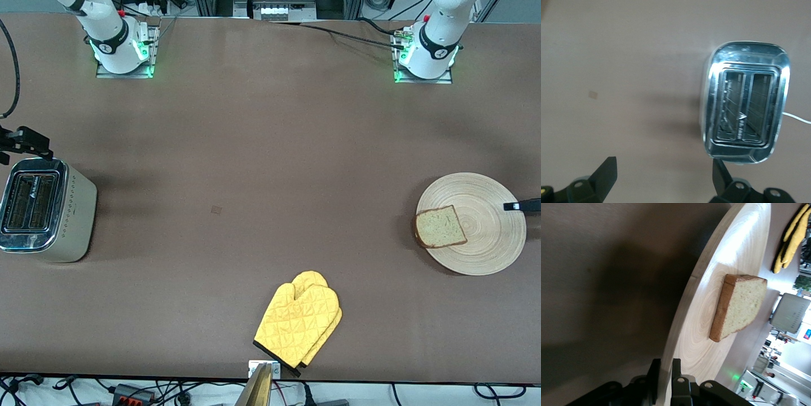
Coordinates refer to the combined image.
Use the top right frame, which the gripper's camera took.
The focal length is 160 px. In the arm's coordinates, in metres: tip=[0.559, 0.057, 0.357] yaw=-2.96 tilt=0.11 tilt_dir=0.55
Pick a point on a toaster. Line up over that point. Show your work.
Toaster: pixel (745, 110)
Going straight down, the gripper lands at: (684, 103)
Offset right in the image ≈ 0.132 m
Offset up in the image ≈ 0.015 m, ignoring height (the point only appears below the landing spot because of the viewpoint)
Image right, in the arm's axes = (cos(yaw), sin(yaw)) = (cos(-2.96), sin(-2.96)) = (-0.984, -0.181)
Image up, in the arm's axes = (-sin(yaw), cos(yaw)) = (0.181, -0.984)
Move = offset right · image right + offset up · image up = 0.132 · (-0.984, -0.181) + 0.015 · (0.181, -0.984) = (-0.127, -0.039) m
Goal = tip + move = (0.559, 0.057) + (-0.127, -0.039) = (0.432, 0.018) m
Length of the move = √((-0.127)² + (-0.039)²) = 0.133 m
Already lined up (within 0.02 m)? 0.133 ≥ 0.02, so no
